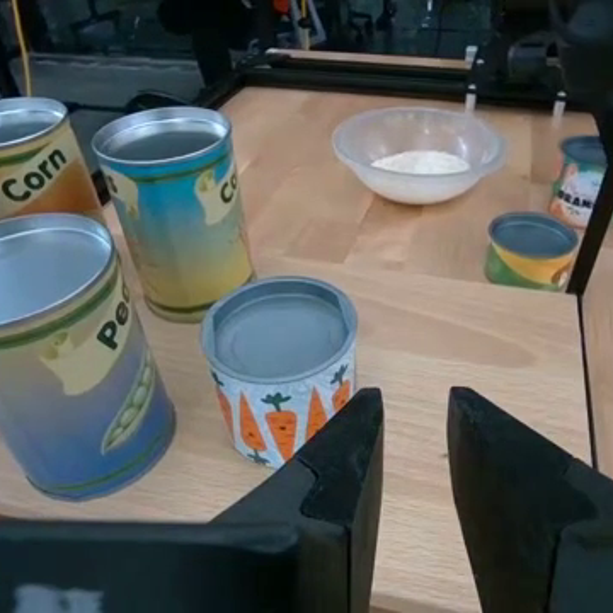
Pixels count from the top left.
How far to go forward till I'm level with the carrot label located at (285, 409) in centimeters? No need to be exact. Answer: Approx. 9 centimetres.
How far to go forward till I'm level with the orange can located at (5, 147) in centimeters? No need to be exact. Answer: Approx. 18 centimetres.
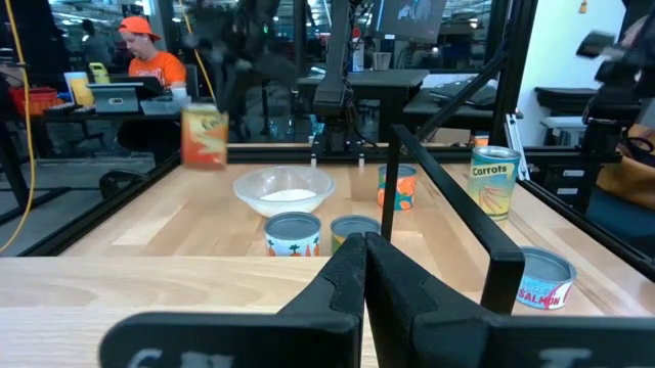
How far to go forward till I'm level with the blue-and-yellow can in centimeters? No need to be exact. Answer: Approx. 35 centimetres.
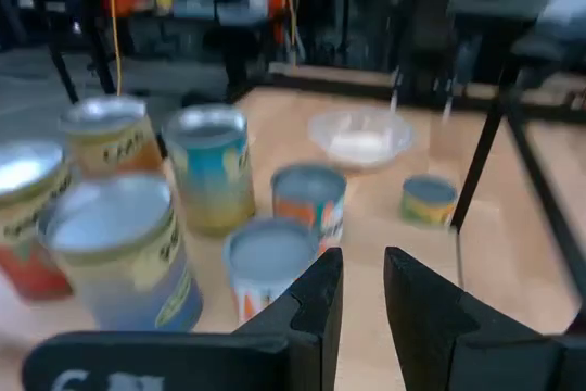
How far to go forward till I'm level with the orange can located at (104, 124) in centimeters? No need to be exact. Answer: Approx. 19 centimetres.
